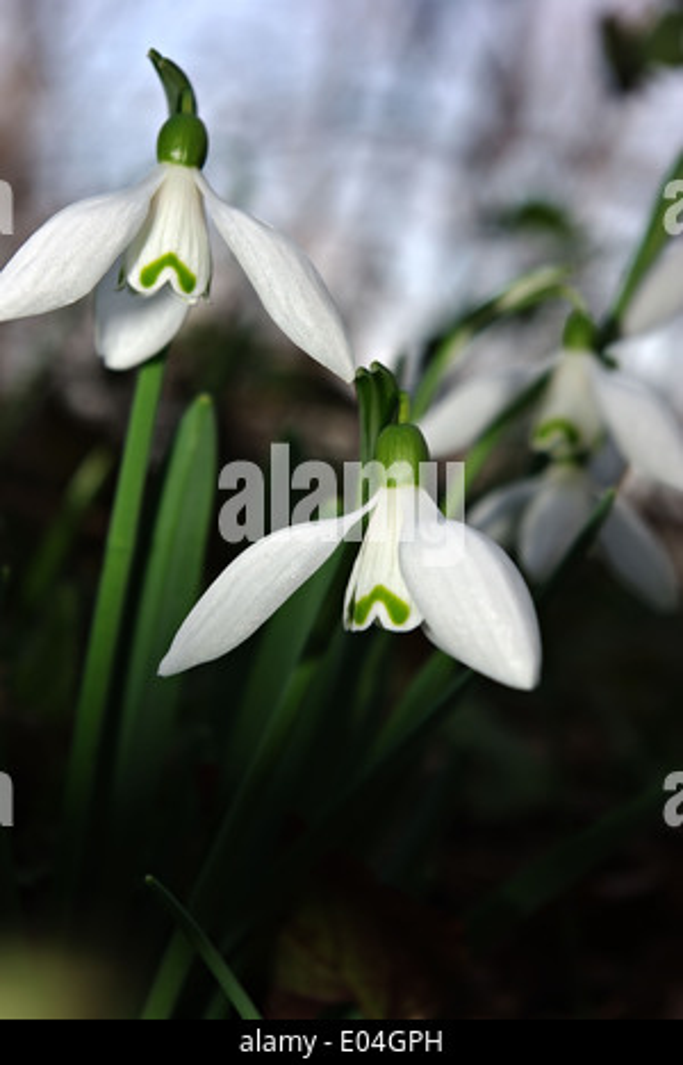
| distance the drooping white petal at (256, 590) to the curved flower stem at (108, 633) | 1.5 inches |
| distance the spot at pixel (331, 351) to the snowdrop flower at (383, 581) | 1.0 inches |
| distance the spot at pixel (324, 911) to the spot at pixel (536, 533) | 2.5 inches |
